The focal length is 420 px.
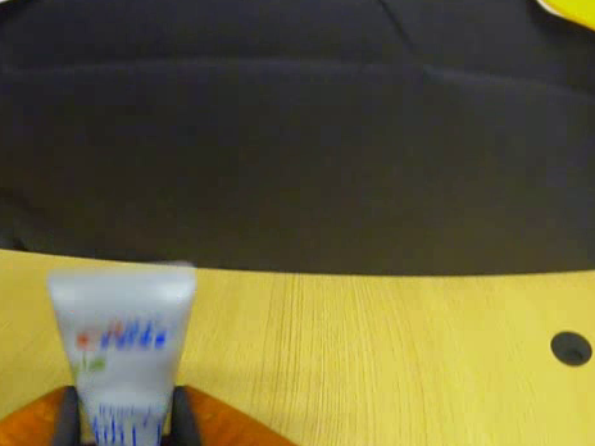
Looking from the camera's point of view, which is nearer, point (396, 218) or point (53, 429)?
point (53, 429)

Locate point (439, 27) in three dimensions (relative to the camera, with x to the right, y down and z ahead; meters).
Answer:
(0.128, -0.159, 0.276)

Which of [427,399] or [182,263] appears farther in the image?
[182,263]

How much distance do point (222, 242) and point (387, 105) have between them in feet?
0.707

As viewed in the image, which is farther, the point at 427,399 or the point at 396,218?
the point at 396,218

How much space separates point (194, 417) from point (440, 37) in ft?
1.040

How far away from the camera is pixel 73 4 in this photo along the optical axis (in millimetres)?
242

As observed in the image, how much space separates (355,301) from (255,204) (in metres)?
0.140

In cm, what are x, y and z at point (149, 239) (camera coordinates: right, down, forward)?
(-15.1, 1.9, 40.4)

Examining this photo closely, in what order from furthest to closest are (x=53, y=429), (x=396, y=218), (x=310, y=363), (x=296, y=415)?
(x=396, y=218), (x=310, y=363), (x=296, y=415), (x=53, y=429)

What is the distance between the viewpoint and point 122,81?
0.952 feet

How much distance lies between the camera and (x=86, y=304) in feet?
0.349

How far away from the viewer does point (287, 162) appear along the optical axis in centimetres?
34.5

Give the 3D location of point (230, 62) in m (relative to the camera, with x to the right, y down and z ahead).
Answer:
(-0.042, -0.136, 0.288)

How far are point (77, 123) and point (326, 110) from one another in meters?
0.214

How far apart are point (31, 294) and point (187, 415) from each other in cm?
33.9

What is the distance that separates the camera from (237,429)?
112 mm

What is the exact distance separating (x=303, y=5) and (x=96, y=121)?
0.206 metres

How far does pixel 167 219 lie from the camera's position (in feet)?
1.268

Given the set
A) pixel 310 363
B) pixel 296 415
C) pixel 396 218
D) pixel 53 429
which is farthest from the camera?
pixel 396 218

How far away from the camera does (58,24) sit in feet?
0.824

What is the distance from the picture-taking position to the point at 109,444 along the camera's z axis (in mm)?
106

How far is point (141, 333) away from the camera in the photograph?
114 mm
